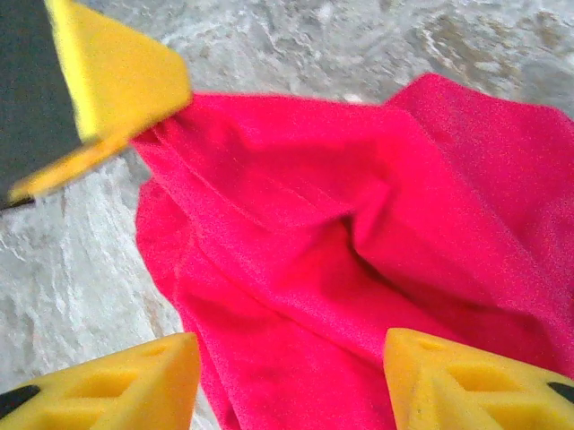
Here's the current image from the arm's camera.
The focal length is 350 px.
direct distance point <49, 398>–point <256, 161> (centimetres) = 9.0
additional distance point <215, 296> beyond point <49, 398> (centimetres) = 11.6
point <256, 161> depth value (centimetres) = 12.8
